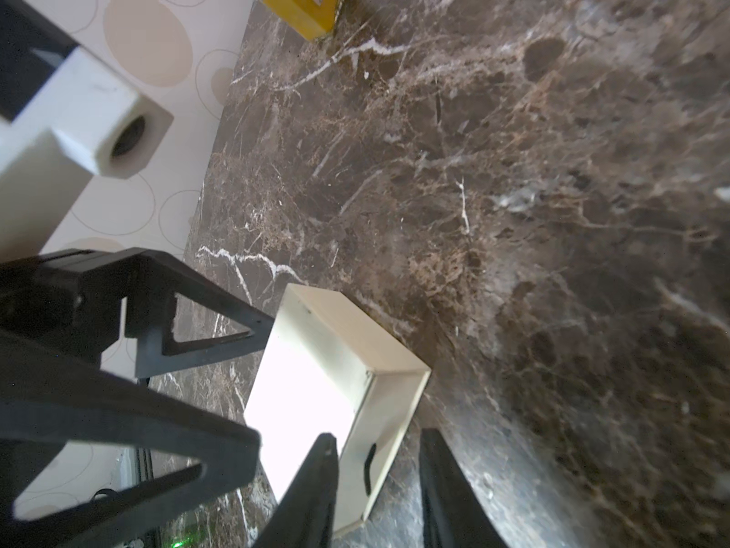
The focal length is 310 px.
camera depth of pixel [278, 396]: 15.6 cm
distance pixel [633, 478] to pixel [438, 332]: 7.4 cm
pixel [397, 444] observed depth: 14.0 cm
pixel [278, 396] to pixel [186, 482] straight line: 6.5 cm
